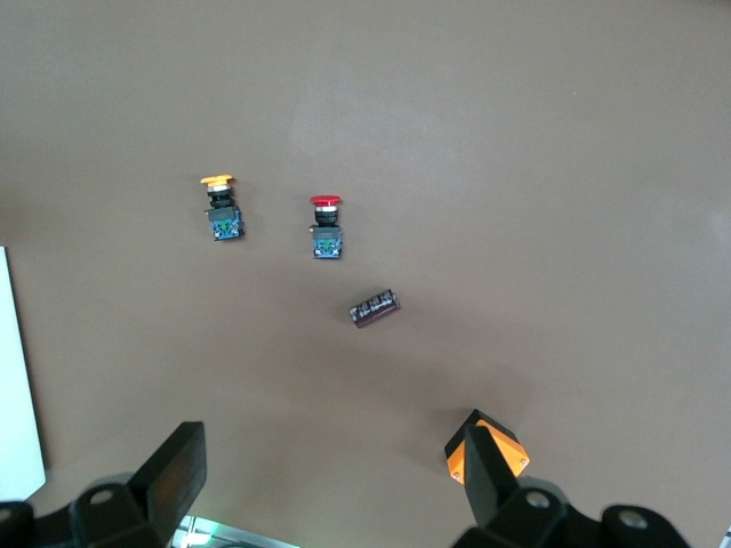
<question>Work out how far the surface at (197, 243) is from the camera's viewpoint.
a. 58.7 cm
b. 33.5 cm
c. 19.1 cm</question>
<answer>a. 58.7 cm</answer>
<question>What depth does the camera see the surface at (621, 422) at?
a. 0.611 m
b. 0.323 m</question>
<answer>a. 0.611 m</answer>
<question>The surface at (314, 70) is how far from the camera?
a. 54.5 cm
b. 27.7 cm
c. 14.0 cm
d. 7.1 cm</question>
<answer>a. 54.5 cm</answer>
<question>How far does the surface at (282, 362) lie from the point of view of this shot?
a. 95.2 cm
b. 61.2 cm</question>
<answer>b. 61.2 cm</answer>
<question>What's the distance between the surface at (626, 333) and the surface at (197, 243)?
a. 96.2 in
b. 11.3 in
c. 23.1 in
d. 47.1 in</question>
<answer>c. 23.1 in</answer>
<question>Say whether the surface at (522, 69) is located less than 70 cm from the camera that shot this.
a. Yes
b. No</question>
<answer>a. Yes</answer>
